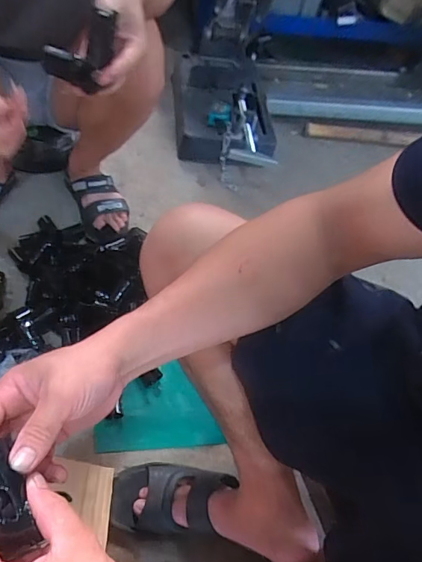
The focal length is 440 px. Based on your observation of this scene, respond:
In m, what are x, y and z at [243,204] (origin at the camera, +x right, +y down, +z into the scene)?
(0.067, -0.183, 1.171)

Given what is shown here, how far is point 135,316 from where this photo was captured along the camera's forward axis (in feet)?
1.256

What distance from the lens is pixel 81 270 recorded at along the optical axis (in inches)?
31.27

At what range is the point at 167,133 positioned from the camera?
123.6 centimetres

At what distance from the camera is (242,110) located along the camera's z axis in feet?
3.998

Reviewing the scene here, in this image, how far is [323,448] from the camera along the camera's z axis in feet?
1.554

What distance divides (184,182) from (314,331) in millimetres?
763

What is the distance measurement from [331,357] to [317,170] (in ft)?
3.055

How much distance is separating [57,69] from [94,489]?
1.736 feet

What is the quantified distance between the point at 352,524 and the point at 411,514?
0.055m

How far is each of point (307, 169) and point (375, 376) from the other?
93.8cm

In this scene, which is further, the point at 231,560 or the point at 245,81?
the point at 245,81

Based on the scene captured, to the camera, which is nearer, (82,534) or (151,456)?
(82,534)

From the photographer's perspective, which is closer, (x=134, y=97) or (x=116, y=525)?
(x=116, y=525)

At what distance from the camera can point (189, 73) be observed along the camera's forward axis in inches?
52.38

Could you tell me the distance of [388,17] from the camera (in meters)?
1.745

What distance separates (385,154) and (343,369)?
1105 mm

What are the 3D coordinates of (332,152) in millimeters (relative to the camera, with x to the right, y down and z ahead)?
(325, -355, 1399)

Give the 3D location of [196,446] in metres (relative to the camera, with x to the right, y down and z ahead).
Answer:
(-0.029, 0.284, 0.720)

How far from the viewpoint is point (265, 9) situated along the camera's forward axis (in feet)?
4.749

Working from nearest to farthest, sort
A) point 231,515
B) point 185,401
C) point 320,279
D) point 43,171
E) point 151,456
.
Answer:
point 320,279 < point 231,515 < point 151,456 < point 185,401 < point 43,171

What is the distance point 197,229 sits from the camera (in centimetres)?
50.8

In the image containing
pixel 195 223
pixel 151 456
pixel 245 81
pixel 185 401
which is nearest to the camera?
pixel 195 223
